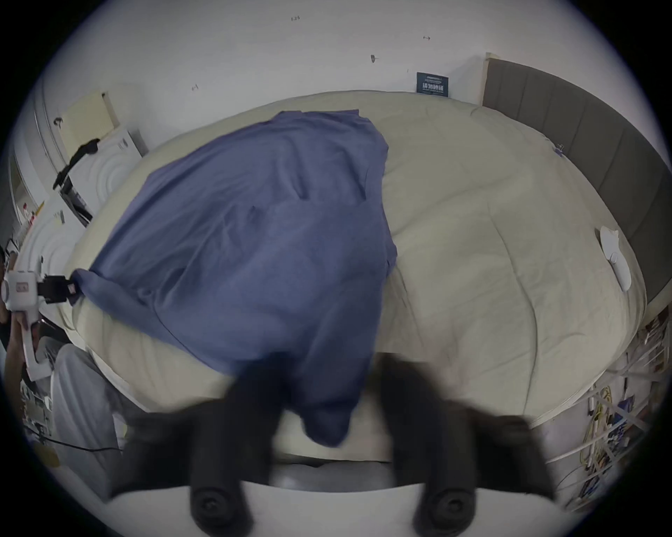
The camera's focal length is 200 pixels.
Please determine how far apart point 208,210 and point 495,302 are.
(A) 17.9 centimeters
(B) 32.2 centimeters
B
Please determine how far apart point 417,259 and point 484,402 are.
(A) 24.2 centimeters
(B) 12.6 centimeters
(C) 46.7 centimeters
B
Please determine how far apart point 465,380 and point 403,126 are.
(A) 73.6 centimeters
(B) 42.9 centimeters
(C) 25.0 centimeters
B
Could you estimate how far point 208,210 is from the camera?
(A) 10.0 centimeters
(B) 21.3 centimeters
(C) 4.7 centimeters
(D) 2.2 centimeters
B
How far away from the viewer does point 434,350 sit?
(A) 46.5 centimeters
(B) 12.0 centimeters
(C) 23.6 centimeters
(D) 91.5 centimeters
B
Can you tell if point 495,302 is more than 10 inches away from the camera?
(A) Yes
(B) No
B
